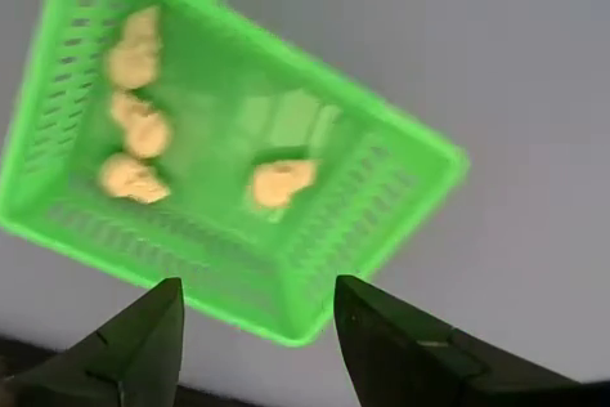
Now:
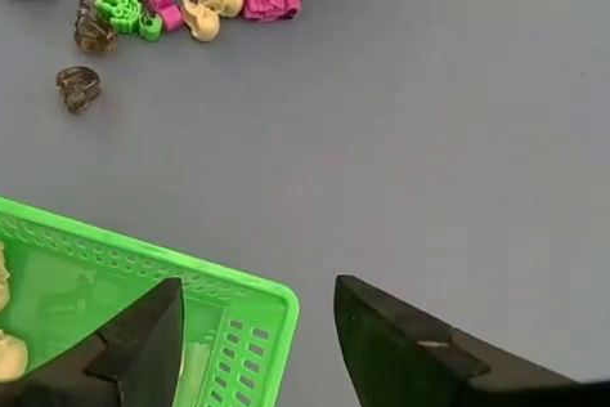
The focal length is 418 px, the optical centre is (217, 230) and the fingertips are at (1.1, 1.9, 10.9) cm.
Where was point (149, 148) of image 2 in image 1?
out of view
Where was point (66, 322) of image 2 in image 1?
[211, 105]
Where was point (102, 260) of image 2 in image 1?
[261, 55]
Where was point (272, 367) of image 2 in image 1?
[404, 218]
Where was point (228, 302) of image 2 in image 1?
[375, 130]
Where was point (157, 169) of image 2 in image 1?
out of view
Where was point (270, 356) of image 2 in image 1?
[406, 207]
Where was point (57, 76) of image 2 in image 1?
out of view
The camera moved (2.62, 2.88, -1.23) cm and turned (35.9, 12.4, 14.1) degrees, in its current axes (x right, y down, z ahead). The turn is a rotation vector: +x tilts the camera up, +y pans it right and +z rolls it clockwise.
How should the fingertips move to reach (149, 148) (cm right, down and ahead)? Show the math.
In image 1: out of view, so can't triangulate
Estimated depth: about 21.8 cm
Right of the camera = (x - centre x) * depth / focal length = (149 - 217) * 21.8 / 418 = -3.5 cm
Down from the camera = (y - centre y) * depth / focal length = (148 - 230) * 21.8 / 418 = -4.3 cm
Offset = (right, down, depth) - fingertips = (-3.5, -4.3, 21.8) - (1.1, 1.9, 10.9) = (-4.6, -6.2, 10.9) cm
Between the fingers? no
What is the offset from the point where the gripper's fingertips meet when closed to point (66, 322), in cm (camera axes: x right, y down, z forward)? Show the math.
In image 1: (211, 105)
Lens distortion: small
Corrected for the turn = (211, 105) rotated by (-35.9, -12.4, -14.1) degrees = (118, 393)
Shift in y = 393 - 322 = 71 px
Pixels from centre = 393 - 230 = 163 px
Depth = (focal length * move down - pixels from centre * move ahead) / shift = (418 * 2.88 - 163 * (-1.23)) / 71 = (1203.84 - (-200.49)) / 71 = 1404.33 / 71 = 19.8 cm
Right of the camera = (x - centre x) * depth / focal length = (66 - 217) * 19.8 / 418 = -7.2 cm
Down from the camera = (y - centre y) * depth / focal length = (322 - 230) * 19.8 / 418 = 4.4 cm
Offset = (right, down, depth) - fingertips = (-7.2, 4.4, 19.8) - (1.1, 1.9, 10.9) = (-8.3, 2.5, 8.9) cm
Between the fingers? no
